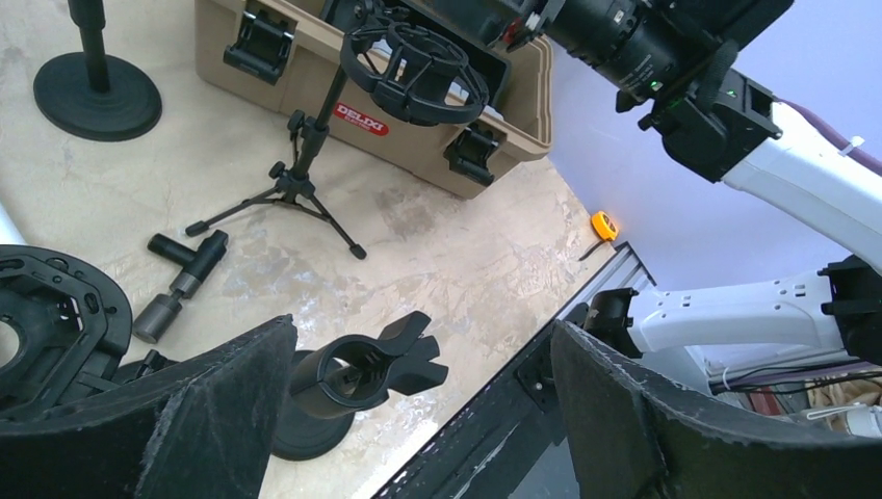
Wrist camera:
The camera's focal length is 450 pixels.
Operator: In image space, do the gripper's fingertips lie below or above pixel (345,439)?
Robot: above
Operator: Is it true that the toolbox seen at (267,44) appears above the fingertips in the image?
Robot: yes
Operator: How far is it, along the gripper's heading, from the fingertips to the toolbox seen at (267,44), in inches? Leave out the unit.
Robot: 15.3
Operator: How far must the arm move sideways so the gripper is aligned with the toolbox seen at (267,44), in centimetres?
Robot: left: 17.8
